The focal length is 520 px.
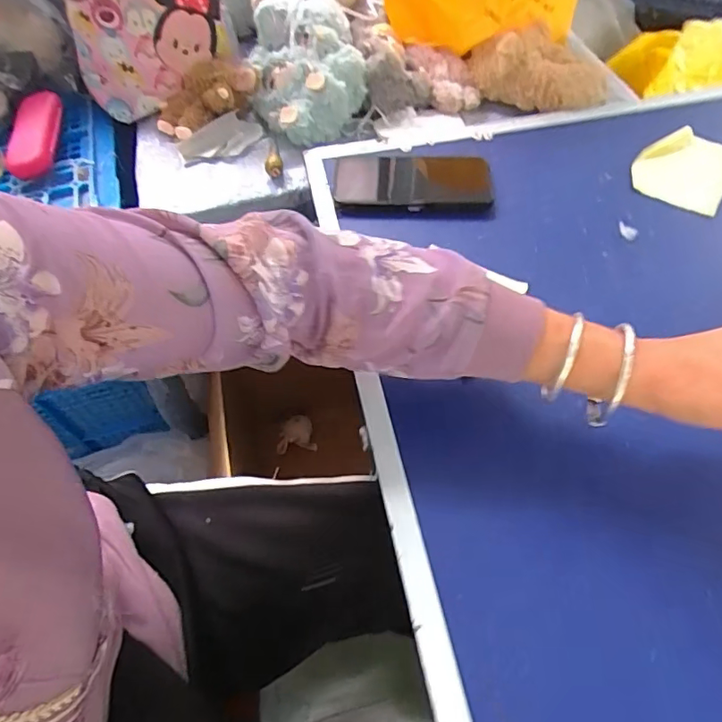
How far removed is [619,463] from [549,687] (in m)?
0.161

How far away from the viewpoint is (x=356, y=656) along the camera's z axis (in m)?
0.783

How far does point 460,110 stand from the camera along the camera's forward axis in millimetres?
672

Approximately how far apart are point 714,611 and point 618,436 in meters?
0.124

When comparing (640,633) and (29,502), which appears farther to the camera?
(640,633)

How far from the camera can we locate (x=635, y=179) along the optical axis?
55.5cm

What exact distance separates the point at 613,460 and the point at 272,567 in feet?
0.947

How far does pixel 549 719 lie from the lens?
308 millimetres

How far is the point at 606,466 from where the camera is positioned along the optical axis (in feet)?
1.272

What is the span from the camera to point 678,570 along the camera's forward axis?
0.352 metres

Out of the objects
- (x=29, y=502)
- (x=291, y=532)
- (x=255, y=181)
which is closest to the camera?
(x=29, y=502)

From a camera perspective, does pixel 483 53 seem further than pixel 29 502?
Yes

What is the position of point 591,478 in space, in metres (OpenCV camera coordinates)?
(0.170, 0.087, 0.385)

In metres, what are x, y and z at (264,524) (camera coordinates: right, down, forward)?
(-0.086, 0.144, 0.461)

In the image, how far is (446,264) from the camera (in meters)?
0.350

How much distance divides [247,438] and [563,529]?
0.751 meters

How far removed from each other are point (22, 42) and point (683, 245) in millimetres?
800

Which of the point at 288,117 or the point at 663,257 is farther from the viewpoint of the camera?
the point at 288,117

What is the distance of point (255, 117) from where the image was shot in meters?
0.660

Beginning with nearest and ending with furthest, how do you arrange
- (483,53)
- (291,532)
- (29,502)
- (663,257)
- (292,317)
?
(29,502), (292,317), (291,532), (663,257), (483,53)

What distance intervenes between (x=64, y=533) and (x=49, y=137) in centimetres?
55.6

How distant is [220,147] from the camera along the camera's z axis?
0.623 meters

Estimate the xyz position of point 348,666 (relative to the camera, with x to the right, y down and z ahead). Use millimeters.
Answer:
(-18, 455, 779)
